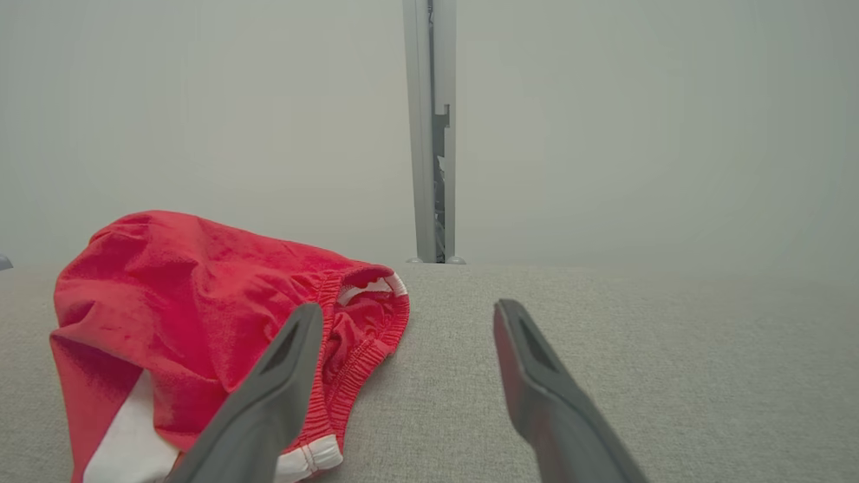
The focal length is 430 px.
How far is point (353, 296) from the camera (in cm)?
32.9
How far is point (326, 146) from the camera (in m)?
0.72
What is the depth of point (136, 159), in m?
0.78
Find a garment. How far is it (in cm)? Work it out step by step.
Position in the image: (180, 290)
Edge pixels: (57, 370), (401, 334)
Span in pixels = √((401 - 57)² + (370 - 334)²) = 346 px
True span ≈ 20.4 cm
Distance from the camera = focal length × true span / span in pixels = 430 × 20.4 / 346 = 25.4 cm
